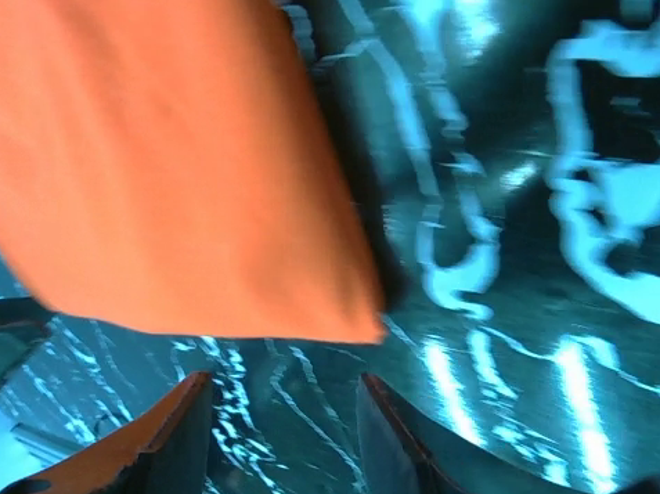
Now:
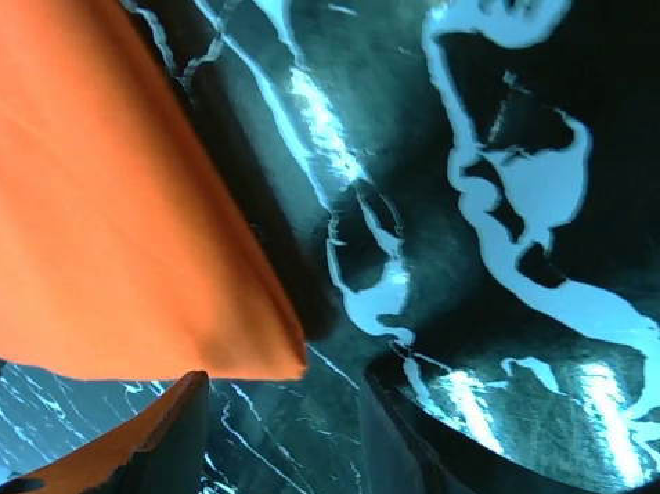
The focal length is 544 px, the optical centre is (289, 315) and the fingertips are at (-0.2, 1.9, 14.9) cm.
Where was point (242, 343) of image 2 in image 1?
[330, 308]
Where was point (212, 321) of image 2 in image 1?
[304, 286]
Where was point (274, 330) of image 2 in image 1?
[362, 298]
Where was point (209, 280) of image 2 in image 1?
[306, 250]
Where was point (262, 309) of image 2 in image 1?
[354, 279]
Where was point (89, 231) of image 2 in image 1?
[197, 197]
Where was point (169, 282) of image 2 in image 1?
[268, 249]
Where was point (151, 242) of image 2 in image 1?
[260, 212]
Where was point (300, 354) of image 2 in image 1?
[380, 321]
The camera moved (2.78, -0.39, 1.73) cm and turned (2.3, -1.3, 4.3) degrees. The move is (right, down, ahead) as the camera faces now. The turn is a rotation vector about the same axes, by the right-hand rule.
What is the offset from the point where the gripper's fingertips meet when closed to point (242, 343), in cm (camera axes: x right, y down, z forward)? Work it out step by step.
Match in image 1: (330, 308)
Lens distortion: small
Without the rotation = (330, 308) rotated by (-2.3, 1.3, -4.3) degrees = (343, 326)
Parallax in x = 343 − 242 = 101 px
Pixels from centre = 343 − 289 = 54 px
Depth = (focal length × move right − pixels from centre × move ahead) / parallax = (544 × 2.78 − 54 × 1.73) / 101 = (1512.32 − 93.42) / 101 = 1418.9 / 101 = 14.0 cm
Right of the camera = (x − centre x) × depth / focal length = (242 − 289) × 14.0 / 544 = -1.2 cm
Down from the camera = (y − centre y) × depth / focal length = (343 − 315) × 14.0 / 544 = 0.7 cm
Offset = (right, down, depth) − fingertips = (-1.2, 0.7, 14.0) − (-0.2, 1.9, 14.9) = (-1.0, -1.2, -0.9) cm
Between the fingers? maybe
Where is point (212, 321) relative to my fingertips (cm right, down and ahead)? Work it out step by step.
Match in image 1: (304, 286)
Lens distortion: small
Without the rotation = (304, 286) rotated by (-2.3, 1.3, -4.3) degrees = (315, 306)
Parallax in x = 315 − 212 = 103 px
Pixels from centre = 315 − 289 = 26 px
Depth = (focal length × move right − pixels from centre × move ahead) / parallax = (544 × 2.78 − 26 × 1.73) / 103 = (1512.32 − 44.98) / 103 = 1467.34 / 103 = 14.2 cm
Right of the camera = (x − centre x) × depth / focal length = (212 − 289) × 14.2 / 544 = -2.0 cm
Down from the camera = (y − centre y) × depth / focal length = (321 − 315) × 14.2 / 544 = 0.2 cm
Offset = (right, down, depth) − fingertips = (-2.0, 0.2, 14.2) − (-0.2, 1.9, 14.9) = (-1.8, -1.7, -0.7) cm
Between the fingers? maybe
